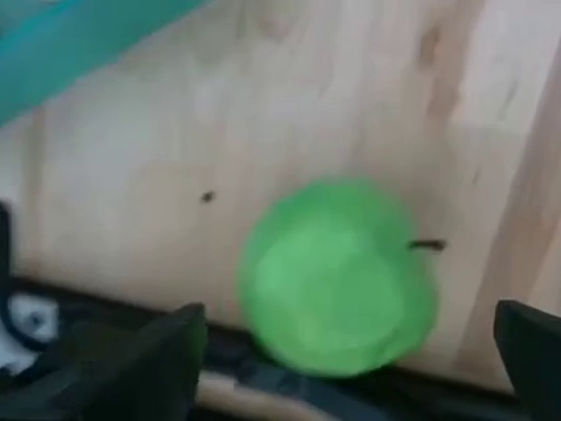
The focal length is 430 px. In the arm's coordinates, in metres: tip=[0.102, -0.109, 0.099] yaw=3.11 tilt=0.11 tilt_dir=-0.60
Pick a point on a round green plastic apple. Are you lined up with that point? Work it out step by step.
Round green plastic apple: pixel (338, 276)
Spot straight below the gripper: (351, 264)
Gap right in the picture ≈ -0.004 m
Gap up in the picture ≈ -0.004 m
Picture right, in the arm's axes = (cos(yaw), sin(yaw)) = (cos(3.11), sin(3.11)) = (-1.000, 0.032)
Picture up, in the arm's axes = (-sin(yaw), cos(yaw)) = (-0.032, -1.000)
Move = gap right × picture right + gap up × picture up = -0.004 × (-1.000, 0.032) + (-0.004) × (-0.032, -1.000) = (0.004, 0.004) m
Goal = tip + move = (0.102, -0.109) + (0.004, 0.004) = (0.106, -0.105) m
Length of the move = √(0.004² + 0.004²) = 0.006 m
Lined up (within 0.02 m)? 0.006 < 0.02, so yes
